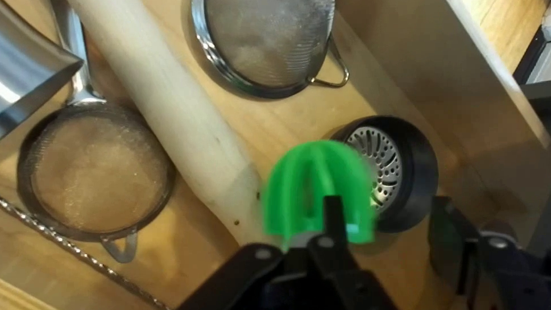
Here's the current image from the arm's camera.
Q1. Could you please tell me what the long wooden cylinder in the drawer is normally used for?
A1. It is normally used for rolling out dough.

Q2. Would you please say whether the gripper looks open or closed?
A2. The gripper looks closed, or nearly so, with its black fingers together by the green object.

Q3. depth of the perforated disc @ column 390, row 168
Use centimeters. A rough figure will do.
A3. About 31 centimeters.

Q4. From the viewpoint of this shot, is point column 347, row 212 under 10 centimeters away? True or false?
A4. False.

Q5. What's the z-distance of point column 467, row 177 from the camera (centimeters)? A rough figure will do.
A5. About 36 centimeters.

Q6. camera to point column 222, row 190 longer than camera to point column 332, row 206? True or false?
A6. True.

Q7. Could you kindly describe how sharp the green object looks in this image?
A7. Somewhat blurry.

